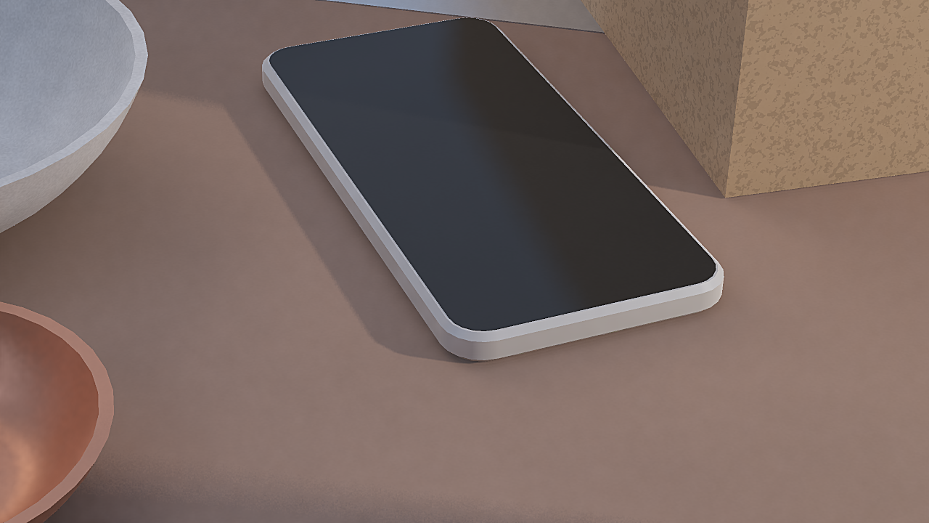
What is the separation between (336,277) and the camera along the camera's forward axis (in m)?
0.459

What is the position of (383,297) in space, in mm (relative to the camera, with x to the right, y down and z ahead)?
(-19, 8, 453)

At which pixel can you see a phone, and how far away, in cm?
(487, 189), 47.8 cm

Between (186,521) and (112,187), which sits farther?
(112,187)

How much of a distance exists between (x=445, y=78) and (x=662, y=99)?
59 millimetres

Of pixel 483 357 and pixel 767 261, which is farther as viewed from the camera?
pixel 767 261

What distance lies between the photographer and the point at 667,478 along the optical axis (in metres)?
0.401

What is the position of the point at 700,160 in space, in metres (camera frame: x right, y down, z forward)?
(0.062, -0.027, 0.506)

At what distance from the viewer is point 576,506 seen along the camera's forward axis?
1.289 feet

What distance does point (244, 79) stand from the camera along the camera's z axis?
539 mm

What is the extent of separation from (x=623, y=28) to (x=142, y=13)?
142 mm

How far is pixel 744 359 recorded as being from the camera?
436 millimetres

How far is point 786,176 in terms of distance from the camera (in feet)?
1.622

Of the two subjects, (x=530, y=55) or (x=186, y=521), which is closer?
(x=186, y=521)

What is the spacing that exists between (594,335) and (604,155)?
0.070 m

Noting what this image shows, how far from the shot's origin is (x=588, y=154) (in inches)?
19.43

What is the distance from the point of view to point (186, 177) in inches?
19.48

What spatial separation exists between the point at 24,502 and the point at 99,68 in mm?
147
